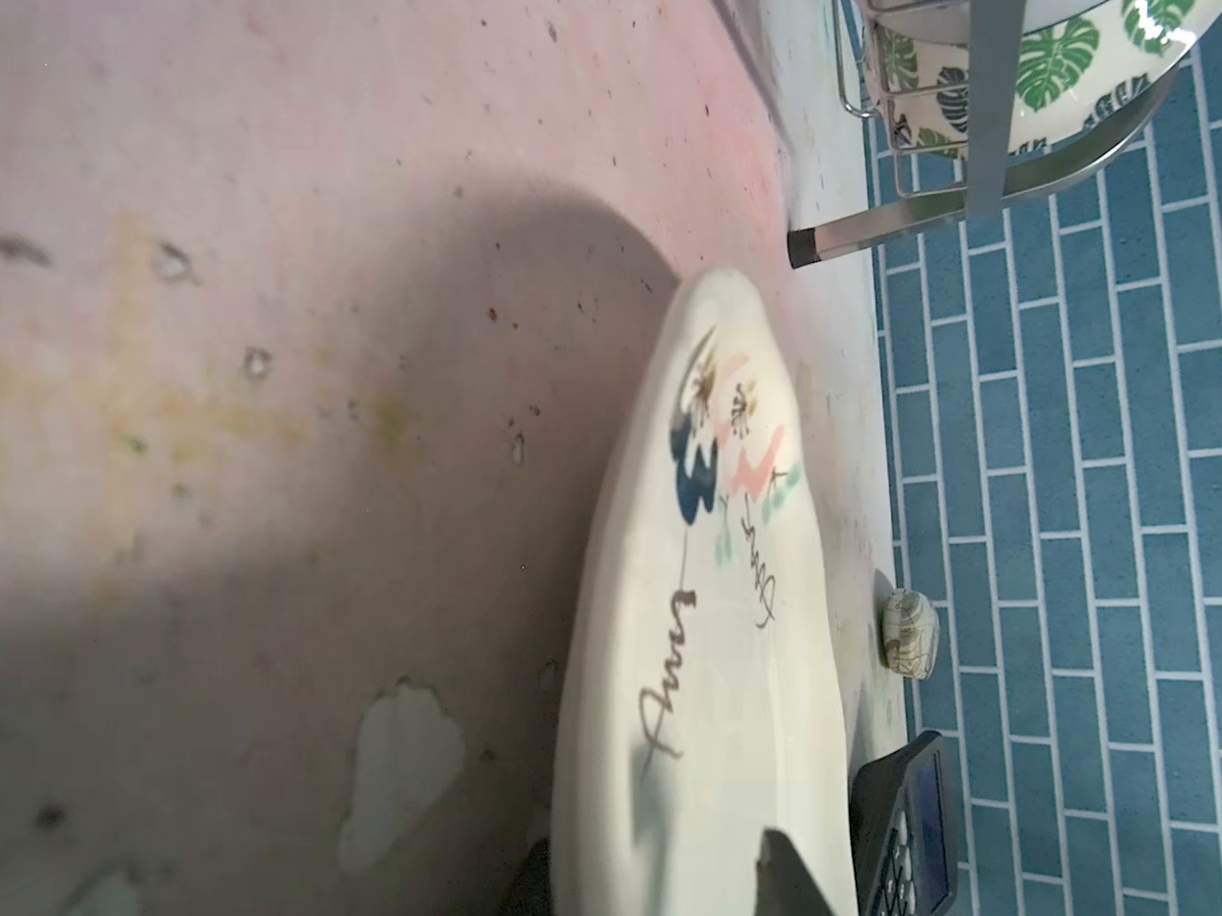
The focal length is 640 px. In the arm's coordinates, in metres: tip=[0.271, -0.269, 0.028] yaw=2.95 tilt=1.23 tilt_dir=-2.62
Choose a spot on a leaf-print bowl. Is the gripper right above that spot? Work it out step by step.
Leaf-print bowl: pixel (1094, 58)
Where the gripper would land: (652, 864)
Gap right in the image ≈ 0.107 m
Gap up in the image ≈ 0.183 m
Image right, in the arm's axes = (cos(yaw), sin(yaw)) = (cos(2.95), sin(2.95)) = (-0.982, 0.190)
Image up, in the arm's axes = (-sin(yaw), cos(yaw)) = (-0.190, -0.982)
Move = gap right × image right + gap up × image up = 0.107 × (-0.982, 0.190) + 0.183 × (-0.190, -0.982) = (-0.140, -0.159) m
Target = tip + move = (0.271, -0.269) + (-0.140, -0.159) = (0.131, -0.428) m
Length of the move = √((-0.140)² + (-0.159)²) = 0.212 m
Lined up (within 0.02 m)? 0.212 ≥ 0.02, so no
